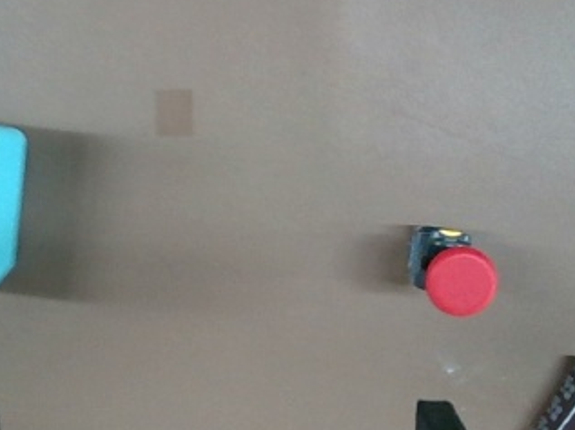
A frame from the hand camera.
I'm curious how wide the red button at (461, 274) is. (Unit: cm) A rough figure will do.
4 cm
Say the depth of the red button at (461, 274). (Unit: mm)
374 mm
